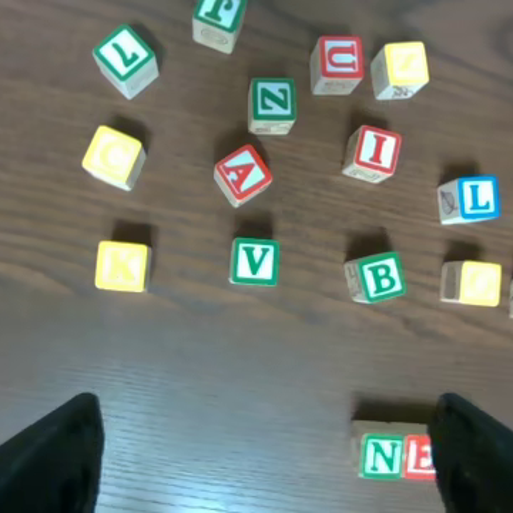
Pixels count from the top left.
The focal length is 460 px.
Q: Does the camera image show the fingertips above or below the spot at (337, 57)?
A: below
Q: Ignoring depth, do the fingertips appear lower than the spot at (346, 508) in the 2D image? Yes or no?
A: no
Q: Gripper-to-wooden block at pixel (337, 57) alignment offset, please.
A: right by 0.052 m, then up by 0.055 m
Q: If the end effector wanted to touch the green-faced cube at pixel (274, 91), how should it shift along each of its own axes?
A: right by 0.008 m, then up by 0.034 m, then forward by 0.261 m
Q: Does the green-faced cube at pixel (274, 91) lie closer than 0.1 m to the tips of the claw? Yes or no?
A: no
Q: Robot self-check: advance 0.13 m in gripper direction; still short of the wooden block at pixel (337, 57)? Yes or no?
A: yes
